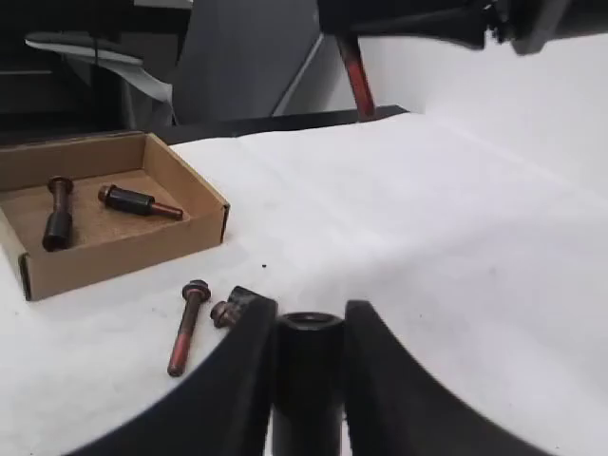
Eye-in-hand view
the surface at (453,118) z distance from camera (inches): 30.8
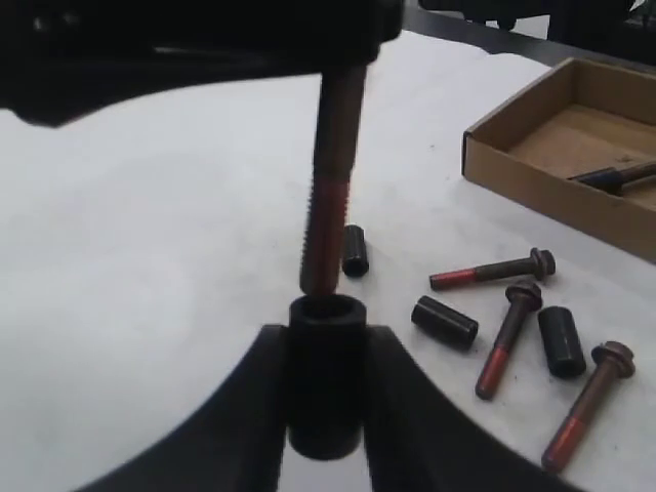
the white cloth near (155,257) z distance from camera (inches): 14.7
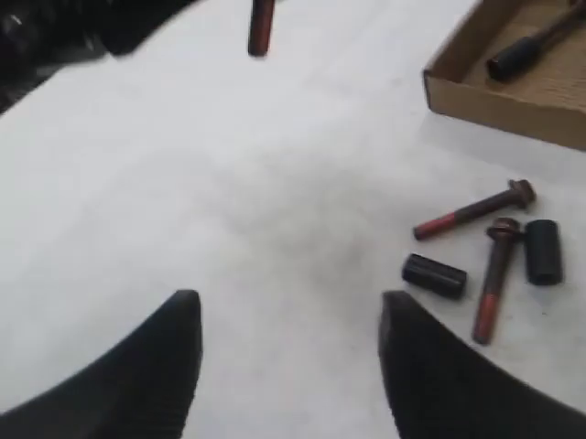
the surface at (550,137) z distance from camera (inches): 11.7
